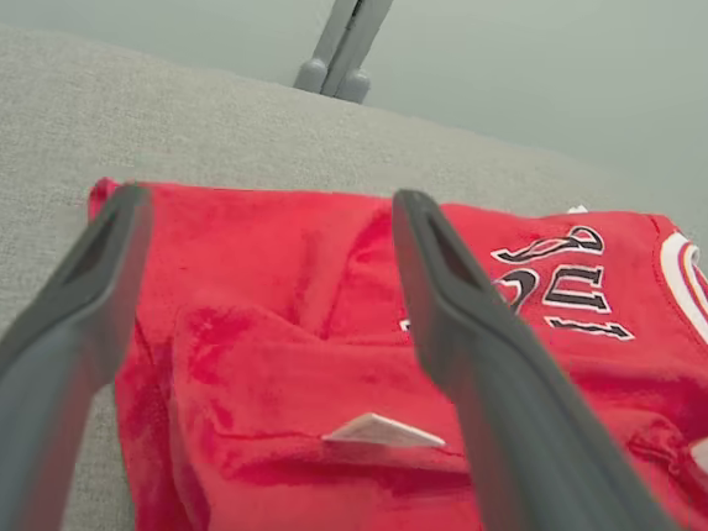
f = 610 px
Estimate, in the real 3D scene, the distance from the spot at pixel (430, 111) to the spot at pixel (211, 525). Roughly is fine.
88 cm
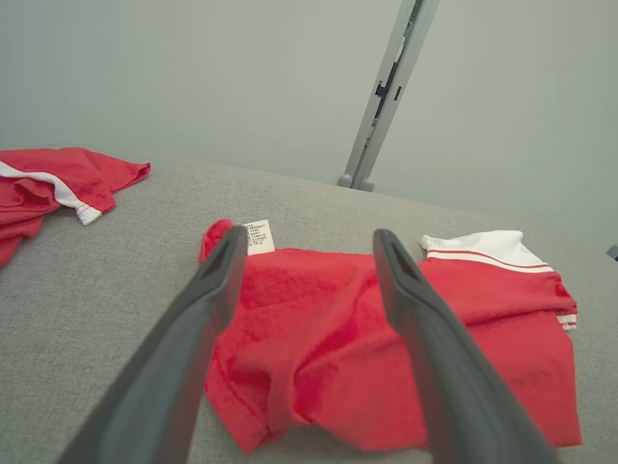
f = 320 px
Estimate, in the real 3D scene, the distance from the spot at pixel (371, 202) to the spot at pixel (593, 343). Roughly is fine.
32 cm
